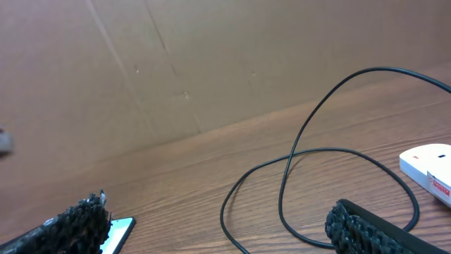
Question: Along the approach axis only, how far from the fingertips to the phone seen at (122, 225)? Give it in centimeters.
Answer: 22 centimeters

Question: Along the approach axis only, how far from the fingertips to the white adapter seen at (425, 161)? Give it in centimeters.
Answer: 17 centimeters

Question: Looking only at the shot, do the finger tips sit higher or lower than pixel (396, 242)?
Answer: Higher

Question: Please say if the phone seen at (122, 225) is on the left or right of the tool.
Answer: Left

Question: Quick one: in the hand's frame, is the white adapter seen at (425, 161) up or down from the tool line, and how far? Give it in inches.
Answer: Down by 3 inches

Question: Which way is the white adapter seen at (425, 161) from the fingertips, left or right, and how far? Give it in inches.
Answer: Right by 10 inches

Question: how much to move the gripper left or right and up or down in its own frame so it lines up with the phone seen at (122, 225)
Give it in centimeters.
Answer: Left by 18 centimeters, down by 26 centimeters

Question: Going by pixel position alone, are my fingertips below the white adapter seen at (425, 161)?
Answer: Yes

